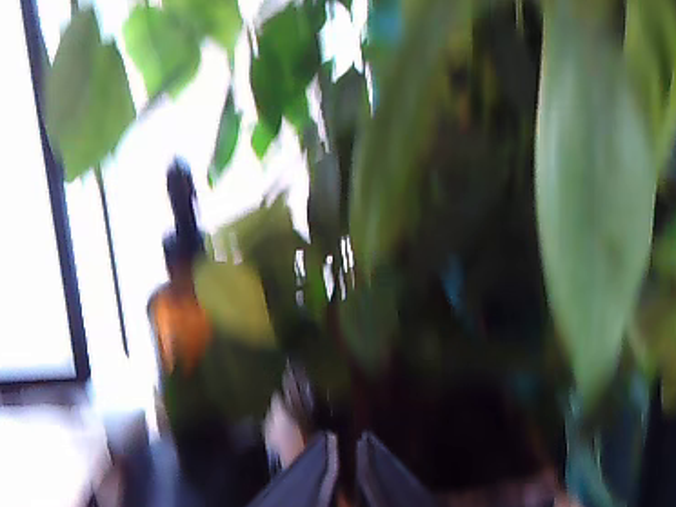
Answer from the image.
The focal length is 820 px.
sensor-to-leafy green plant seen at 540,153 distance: 16.0 centimetres.
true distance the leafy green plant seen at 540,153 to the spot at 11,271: 29.1 centimetres.
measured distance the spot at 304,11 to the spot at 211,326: 18.3 centimetres.
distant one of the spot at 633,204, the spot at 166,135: The spot at 166,135.
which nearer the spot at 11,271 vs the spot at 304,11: The spot at 11,271.
